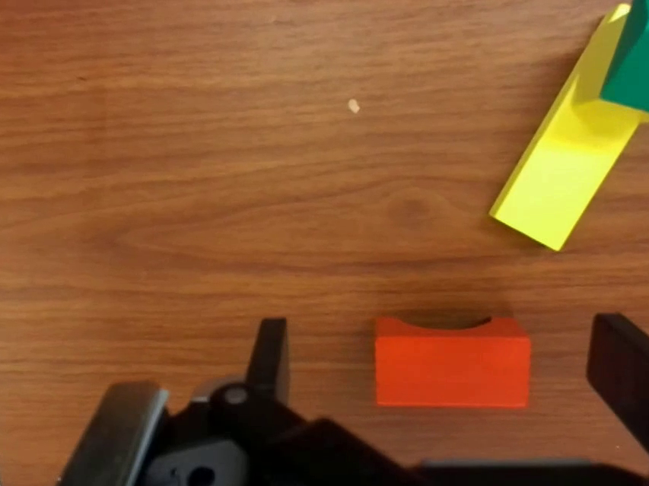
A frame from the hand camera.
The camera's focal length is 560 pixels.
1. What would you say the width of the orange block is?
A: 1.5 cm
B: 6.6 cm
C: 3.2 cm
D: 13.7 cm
C: 3.2 cm
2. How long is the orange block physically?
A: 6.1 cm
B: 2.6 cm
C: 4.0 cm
A: 6.1 cm
